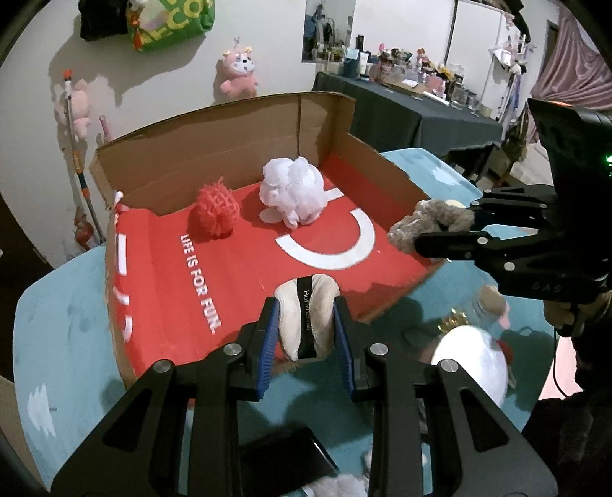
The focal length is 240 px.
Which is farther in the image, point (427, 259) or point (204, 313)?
point (427, 259)

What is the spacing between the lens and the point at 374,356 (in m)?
0.073

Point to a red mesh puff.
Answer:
(216,214)

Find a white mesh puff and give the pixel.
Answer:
(293, 195)

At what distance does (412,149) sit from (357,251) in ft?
1.278

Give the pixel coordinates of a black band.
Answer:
(306, 310)

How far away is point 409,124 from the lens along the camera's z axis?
0.690m

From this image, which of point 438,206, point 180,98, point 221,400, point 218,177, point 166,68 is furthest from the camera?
point 180,98

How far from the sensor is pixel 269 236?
0.932ft

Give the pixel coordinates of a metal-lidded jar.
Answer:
(471, 367)

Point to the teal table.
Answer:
(57, 325)

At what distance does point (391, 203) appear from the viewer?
0.310 m

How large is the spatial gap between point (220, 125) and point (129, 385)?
28.9 centimetres

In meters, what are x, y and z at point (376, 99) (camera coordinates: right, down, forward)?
(0.284, -0.565, 0.769)

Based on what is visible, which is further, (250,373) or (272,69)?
(272,69)

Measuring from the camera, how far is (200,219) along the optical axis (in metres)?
0.252

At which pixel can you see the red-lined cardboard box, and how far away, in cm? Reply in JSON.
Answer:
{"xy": [237, 264], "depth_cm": 25.5}

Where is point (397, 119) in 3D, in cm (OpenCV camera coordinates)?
(34.2, -45.5, 72.5)

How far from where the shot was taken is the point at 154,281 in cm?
21.3

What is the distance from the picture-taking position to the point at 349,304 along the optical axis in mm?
234

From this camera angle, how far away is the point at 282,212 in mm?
276

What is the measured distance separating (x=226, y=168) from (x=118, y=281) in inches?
8.11

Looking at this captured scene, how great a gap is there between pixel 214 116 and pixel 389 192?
0.251 metres
